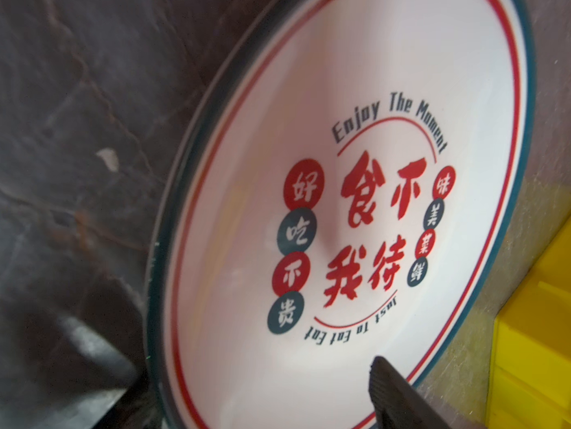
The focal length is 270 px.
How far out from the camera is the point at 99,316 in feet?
0.25

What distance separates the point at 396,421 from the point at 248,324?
2.03 inches

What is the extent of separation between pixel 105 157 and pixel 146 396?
0.06 meters

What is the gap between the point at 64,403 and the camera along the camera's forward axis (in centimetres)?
7.6

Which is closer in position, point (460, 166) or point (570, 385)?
point (460, 166)

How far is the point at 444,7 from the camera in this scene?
0.321ft

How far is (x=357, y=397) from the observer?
15.3 centimetres

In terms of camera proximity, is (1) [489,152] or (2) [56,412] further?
(1) [489,152]

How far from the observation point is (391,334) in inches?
6.67

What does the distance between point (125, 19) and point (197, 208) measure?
1.72 inches

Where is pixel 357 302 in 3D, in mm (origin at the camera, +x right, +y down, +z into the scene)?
(36, 41, 141)

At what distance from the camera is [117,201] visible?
0.07 meters

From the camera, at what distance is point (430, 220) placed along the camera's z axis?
0.16 m

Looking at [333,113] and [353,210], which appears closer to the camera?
[333,113]

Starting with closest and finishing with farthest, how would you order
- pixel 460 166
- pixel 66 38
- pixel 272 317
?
1. pixel 66 38
2. pixel 272 317
3. pixel 460 166

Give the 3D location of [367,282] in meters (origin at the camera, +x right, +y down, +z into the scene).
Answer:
(0.041, 0.032, 0.140)

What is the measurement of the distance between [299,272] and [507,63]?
4.85 inches

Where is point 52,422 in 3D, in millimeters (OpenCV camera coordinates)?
(-69, 57, 76)

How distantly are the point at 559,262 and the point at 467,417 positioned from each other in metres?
0.24

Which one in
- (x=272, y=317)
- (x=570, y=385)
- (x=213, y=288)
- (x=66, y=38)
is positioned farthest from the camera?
(x=570, y=385)

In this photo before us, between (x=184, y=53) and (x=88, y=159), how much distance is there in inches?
1.37

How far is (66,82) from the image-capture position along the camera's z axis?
58 millimetres

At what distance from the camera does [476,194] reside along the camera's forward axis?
16.7 cm
